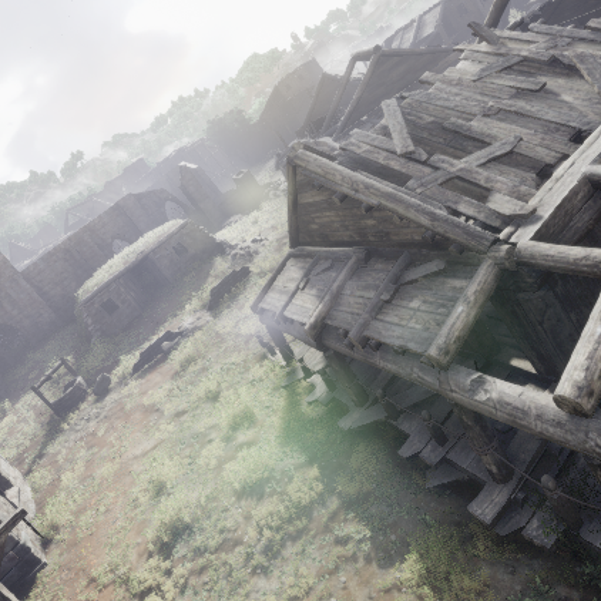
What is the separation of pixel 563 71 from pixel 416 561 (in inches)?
433

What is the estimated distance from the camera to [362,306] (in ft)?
35.1

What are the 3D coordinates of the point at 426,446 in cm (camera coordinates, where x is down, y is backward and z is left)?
(301, -1039, -260)

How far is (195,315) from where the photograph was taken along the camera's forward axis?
23.4 metres

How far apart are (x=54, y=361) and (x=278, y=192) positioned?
23.3 m

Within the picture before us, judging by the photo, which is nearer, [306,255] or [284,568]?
[284,568]

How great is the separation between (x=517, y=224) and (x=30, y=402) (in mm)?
25756

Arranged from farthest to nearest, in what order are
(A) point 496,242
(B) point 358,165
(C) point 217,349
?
(C) point 217,349
(B) point 358,165
(A) point 496,242

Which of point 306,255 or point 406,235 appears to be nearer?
point 406,235

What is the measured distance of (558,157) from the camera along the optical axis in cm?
951

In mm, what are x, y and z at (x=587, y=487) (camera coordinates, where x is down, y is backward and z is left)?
(2877, -8071, -4466)

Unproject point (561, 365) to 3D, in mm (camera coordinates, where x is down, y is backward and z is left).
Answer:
(1080, -8825, -4606)

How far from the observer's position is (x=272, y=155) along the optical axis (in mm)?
74456

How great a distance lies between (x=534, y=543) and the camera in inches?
316

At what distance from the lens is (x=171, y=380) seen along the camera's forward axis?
19870 mm

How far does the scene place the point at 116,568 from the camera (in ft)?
40.3

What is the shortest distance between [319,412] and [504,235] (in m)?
7.65

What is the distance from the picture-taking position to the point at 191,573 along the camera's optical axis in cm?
1115

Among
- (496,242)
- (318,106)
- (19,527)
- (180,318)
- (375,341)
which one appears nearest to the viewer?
(496,242)

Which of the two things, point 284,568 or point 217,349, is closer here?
point 284,568

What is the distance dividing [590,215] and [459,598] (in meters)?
6.77

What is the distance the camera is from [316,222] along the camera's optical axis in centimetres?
1321

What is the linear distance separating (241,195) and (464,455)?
110 feet
